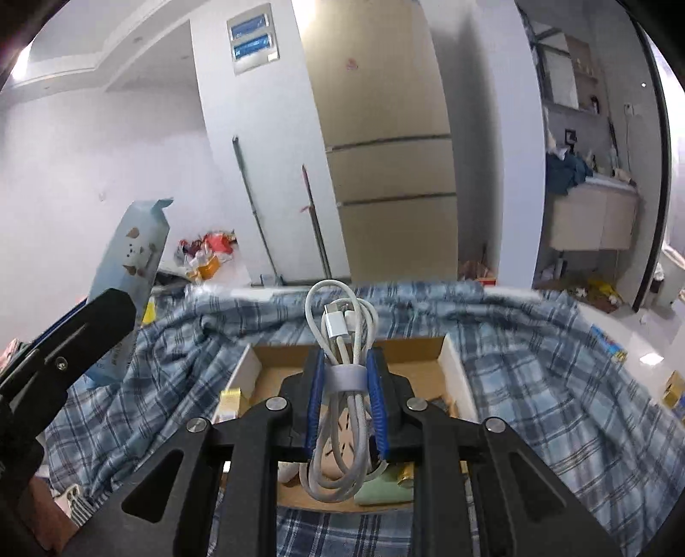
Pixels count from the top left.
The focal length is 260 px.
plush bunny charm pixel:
no plush bunny charm in this image
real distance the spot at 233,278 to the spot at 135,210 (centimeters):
248.2
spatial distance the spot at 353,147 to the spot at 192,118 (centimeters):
290.0
